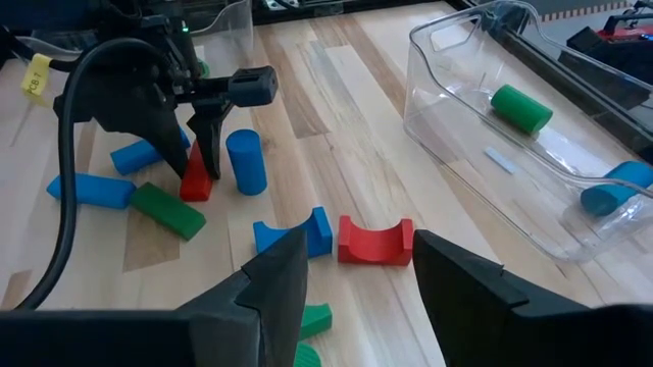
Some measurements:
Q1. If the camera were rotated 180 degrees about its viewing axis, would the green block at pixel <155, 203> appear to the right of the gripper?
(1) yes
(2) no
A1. (1) yes

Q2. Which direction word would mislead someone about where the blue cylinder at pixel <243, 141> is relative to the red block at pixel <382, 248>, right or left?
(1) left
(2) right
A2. (2) right

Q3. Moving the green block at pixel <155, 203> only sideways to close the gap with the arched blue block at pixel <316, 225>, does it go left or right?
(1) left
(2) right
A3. (2) right

